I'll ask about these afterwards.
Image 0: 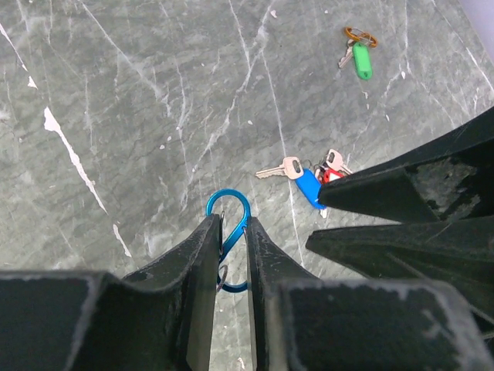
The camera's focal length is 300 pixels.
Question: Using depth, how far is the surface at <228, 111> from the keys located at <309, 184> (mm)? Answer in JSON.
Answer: {"estimate_mm": 113}

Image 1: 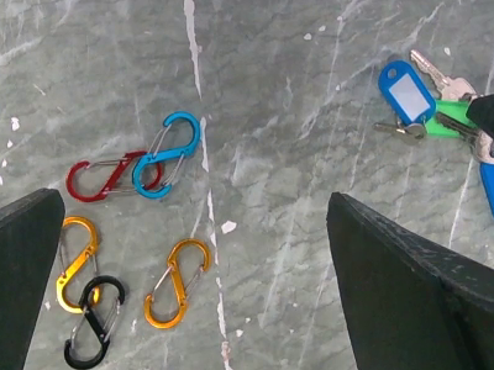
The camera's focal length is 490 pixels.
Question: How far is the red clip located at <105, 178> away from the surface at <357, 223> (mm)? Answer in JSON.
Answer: {"estimate_mm": 168}

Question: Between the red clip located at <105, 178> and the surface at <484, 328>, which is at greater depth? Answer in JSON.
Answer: {"estimate": "red clip located at <105, 178>"}

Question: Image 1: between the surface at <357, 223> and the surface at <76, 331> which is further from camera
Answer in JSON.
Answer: {"estimate": "surface at <76, 331>"}

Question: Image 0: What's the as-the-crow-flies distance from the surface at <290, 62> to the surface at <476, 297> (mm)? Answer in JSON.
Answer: {"estimate_mm": 297}

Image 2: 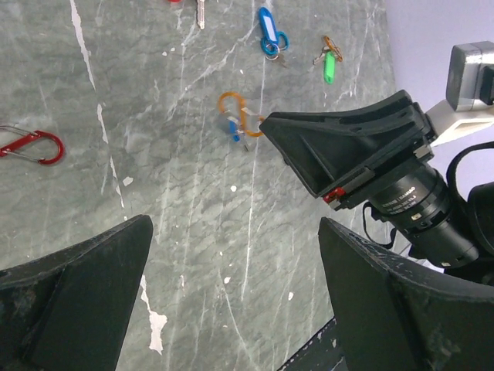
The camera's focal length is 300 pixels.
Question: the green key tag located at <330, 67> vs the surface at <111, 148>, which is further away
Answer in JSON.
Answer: {"estimate": "green key tag located at <330, 67>"}

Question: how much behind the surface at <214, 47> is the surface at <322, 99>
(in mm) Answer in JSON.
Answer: {"estimate_mm": 128}

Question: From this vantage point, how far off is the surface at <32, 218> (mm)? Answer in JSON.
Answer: {"estimate_mm": 204}

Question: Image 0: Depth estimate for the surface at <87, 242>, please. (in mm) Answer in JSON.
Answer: {"estimate_mm": 244}

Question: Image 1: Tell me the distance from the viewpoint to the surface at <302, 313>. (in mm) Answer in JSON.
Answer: {"estimate_mm": 288}

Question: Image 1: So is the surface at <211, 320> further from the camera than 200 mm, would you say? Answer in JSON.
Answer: {"estimate": true}

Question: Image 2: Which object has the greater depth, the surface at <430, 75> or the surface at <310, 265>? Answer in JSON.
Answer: {"estimate": "surface at <430, 75>"}

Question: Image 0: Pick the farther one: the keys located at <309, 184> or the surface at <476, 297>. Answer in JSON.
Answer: {"estimate": "keys located at <309, 184>"}

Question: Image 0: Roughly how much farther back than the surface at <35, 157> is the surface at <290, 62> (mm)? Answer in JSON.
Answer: {"estimate_mm": 101}

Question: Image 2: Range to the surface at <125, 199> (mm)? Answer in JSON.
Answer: {"estimate_mm": 246}

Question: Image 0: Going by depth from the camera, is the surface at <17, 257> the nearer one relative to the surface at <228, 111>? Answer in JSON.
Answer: {"estimate": true}

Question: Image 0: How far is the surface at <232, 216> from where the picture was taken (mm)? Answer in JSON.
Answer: {"estimate_mm": 290}

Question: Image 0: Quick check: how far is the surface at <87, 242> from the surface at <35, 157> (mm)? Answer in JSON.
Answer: {"estimate_mm": 80}

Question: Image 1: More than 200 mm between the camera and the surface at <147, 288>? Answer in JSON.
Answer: {"estimate": true}

